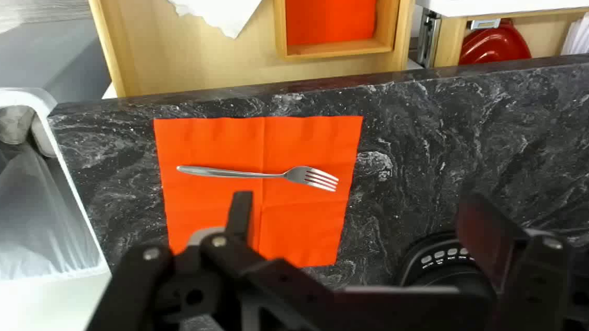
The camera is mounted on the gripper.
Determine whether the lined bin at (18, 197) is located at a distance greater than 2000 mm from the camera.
No

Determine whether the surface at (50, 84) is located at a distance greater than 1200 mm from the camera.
No

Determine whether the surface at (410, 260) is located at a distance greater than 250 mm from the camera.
Yes

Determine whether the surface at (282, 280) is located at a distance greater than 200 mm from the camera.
No

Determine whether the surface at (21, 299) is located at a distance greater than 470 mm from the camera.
Yes

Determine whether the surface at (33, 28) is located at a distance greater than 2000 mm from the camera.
No

